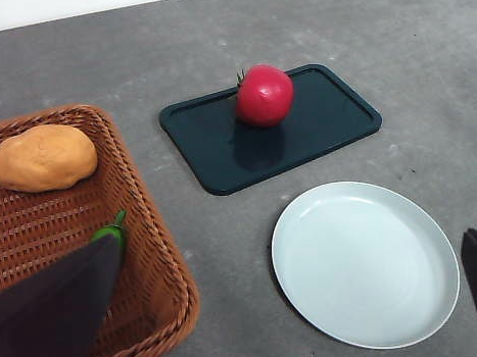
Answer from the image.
1. Advance the TCP 10 cm along its approach direction: would it remain short of the pale grey plate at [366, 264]?
yes
2. How far should I advance the hand so its fingertips are level with the orange-yellow round fruit in centimetres? Reply in plain English.
30.0 cm or so.
3. Looking at the gripper, is the wicker basket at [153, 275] off to its left or its right? Reply in plain English.
left
